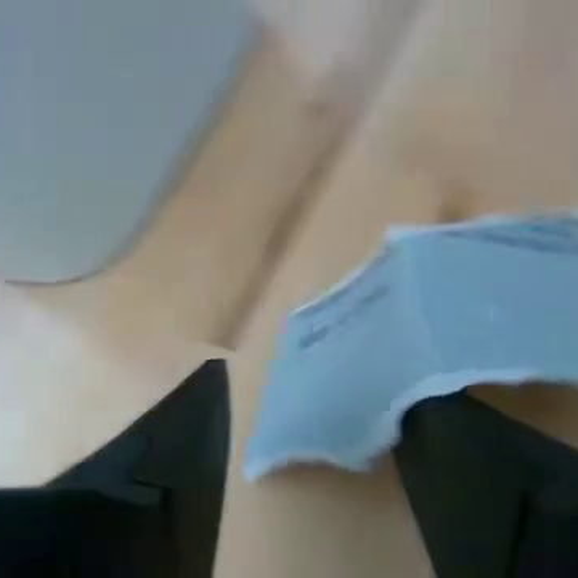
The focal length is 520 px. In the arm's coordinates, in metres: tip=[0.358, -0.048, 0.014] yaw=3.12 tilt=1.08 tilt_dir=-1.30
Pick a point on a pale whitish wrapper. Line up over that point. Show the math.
Pale whitish wrapper: pixel (503, 305)
Spot straight below the gripper: (329, 400)
Offset right in the image: about 0.039 m
Offset up in the image: about 0.005 m
Image right, in the arm's axes = (cos(yaw), sin(yaw)) = (cos(3.12), sin(3.12)) = (-1.000, 0.022)
Image up, in the arm's axes = (-sin(yaw), cos(yaw)) = (-0.022, -1.000)
Move = offset right * image right + offset up * image up = 0.039 * (-1.000, 0.022) + 0.005 * (-0.022, -1.000) = (-0.039, -0.004) m
Target = tip + move = (0.358, -0.048) + (-0.039, -0.004) = (0.319, -0.052) m
Length of the move = sqrt((-0.039)^2 + (-0.004)^2) = 0.039 m
Lined up before the move (within 0.02 m)? 0.039 >= 0.02, so no
